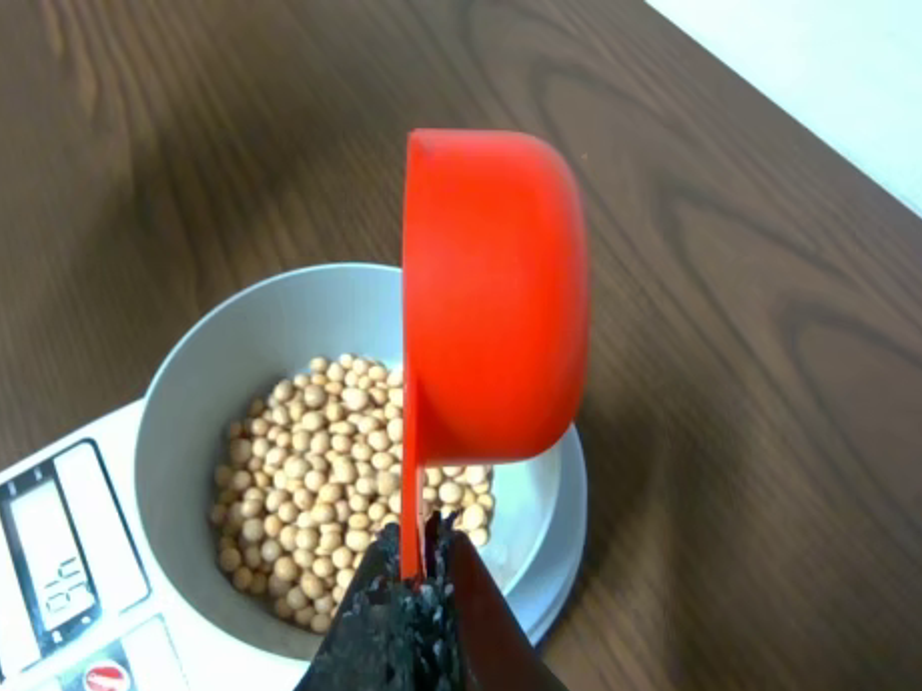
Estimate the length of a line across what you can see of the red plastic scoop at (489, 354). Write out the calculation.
True size ≈ 2.8 cm
Opposite edges: (404, 354), (583, 355)
Size in the image = √((583 - 404)² + (355 - 354)²) = 179 px
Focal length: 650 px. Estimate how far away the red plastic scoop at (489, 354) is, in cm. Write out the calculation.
Depth = focal length · true size / size in the image = 650 · 2.8 / 179 = 10.2 cm
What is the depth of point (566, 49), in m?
0.402
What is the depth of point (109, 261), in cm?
31.6
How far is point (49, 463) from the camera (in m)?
0.244
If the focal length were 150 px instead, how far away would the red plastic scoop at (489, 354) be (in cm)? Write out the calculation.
Depth = focal length · true size / size in the image = 150 · 2.8 / 179 = 2.3 cm
